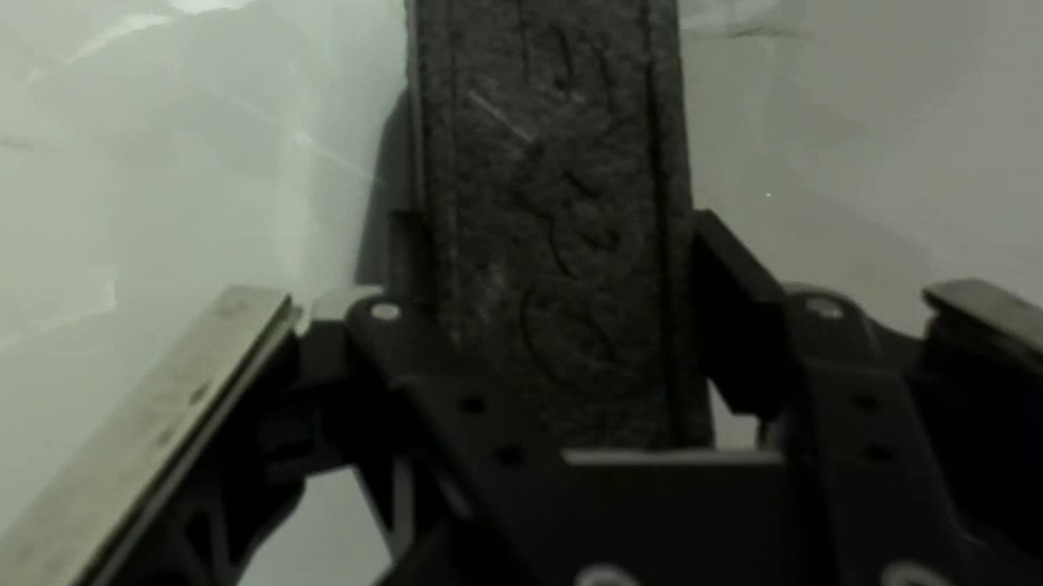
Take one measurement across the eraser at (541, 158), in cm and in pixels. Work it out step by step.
Actual size ≈ 5.2 cm
Endpoints: (413, 168), (687, 147)
Size in the image = sqrt((687 - 413)^2 + (168 - 147)^2) = 275 px
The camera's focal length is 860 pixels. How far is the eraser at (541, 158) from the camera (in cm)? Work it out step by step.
Depth = focal length * actual size / size in the image = 860 * 5.2 / 275 = 16.3 cm
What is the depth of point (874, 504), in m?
0.081
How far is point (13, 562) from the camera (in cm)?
8.0
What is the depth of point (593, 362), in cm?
15.8
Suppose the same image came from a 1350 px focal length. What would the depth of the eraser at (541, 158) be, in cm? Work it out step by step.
Depth = focal length * actual size / size in the image = 1350 * 5.2 / 275 = 25.5 cm
